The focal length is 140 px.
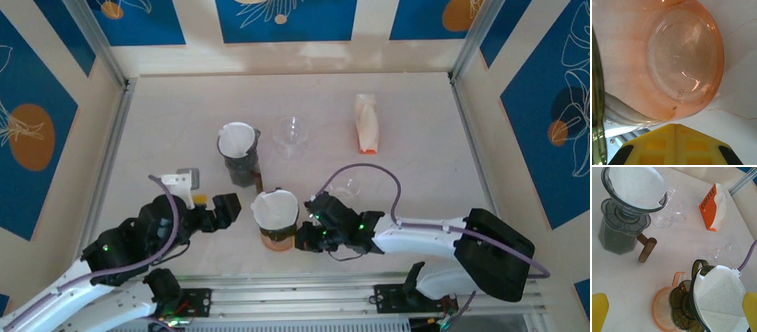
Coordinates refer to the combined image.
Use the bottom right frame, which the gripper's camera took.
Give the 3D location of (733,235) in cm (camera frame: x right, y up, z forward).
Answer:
(27.7, 6.4, 63.9)

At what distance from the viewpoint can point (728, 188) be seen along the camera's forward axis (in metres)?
0.88

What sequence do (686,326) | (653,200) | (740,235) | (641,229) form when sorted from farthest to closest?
1. (740,235)
2. (641,229)
3. (686,326)
4. (653,200)

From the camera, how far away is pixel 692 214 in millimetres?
551

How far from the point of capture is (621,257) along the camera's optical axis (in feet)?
1.06

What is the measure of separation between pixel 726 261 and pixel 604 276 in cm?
42.5

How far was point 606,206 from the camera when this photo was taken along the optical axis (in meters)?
0.25

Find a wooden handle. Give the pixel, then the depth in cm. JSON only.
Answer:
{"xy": [647, 249], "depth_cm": 28.8}

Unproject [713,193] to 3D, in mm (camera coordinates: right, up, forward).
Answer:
(150, 216, 517)

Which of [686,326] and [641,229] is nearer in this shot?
[686,326]

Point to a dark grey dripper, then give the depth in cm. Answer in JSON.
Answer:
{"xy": [628, 210], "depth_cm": 20.6}

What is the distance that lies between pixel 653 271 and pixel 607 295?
0.12 metres

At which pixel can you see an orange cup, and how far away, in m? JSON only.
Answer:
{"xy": [660, 302], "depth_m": 0.321}

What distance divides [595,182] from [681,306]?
1.335 ft

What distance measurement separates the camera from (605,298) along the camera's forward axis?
92mm

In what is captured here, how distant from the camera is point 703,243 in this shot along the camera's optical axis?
503mm

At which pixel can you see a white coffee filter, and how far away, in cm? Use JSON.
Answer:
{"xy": [721, 294], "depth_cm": 18.7}

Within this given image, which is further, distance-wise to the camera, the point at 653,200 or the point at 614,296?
the point at 614,296

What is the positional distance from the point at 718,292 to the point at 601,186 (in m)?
0.42

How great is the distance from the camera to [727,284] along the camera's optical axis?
0.19m

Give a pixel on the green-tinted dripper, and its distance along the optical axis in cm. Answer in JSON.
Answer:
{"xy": [684, 304], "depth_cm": 24.9}

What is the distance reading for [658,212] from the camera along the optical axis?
458 mm
